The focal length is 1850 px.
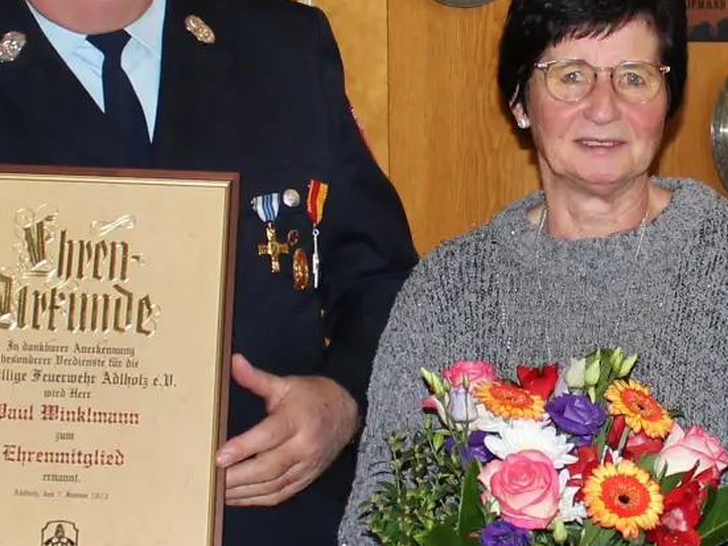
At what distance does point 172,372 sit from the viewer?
2.19 m

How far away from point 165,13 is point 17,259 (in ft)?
1.55

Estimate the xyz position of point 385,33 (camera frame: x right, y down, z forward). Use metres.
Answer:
(0.04, -0.43, 3.33)

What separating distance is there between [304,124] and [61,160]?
0.34 m

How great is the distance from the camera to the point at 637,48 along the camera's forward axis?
222 cm

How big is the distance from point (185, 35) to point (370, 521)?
822mm

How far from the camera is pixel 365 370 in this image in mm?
2433

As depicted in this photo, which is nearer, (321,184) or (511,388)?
(511,388)

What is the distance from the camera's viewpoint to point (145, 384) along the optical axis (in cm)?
219

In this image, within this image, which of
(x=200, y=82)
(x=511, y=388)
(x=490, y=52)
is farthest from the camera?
(x=490, y=52)

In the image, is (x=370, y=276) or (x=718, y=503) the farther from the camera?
(x=370, y=276)

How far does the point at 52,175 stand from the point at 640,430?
78 cm

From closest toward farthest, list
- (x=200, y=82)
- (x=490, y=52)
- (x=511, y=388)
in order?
1. (x=511, y=388)
2. (x=200, y=82)
3. (x=490, y=52)

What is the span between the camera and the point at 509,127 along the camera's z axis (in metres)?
3.46

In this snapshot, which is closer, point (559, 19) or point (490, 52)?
point (559, 19)

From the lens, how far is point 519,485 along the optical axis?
1828 mm

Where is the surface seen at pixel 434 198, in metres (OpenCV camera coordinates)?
(0.13, -0.14, 3.41)

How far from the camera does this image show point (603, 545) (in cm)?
188

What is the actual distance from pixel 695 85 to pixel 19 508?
6.51 ft

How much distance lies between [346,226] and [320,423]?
35 cm

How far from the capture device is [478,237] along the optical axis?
229 cm

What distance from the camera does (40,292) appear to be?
7.23 ft

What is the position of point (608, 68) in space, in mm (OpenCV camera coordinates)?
(294, -247, 2211)
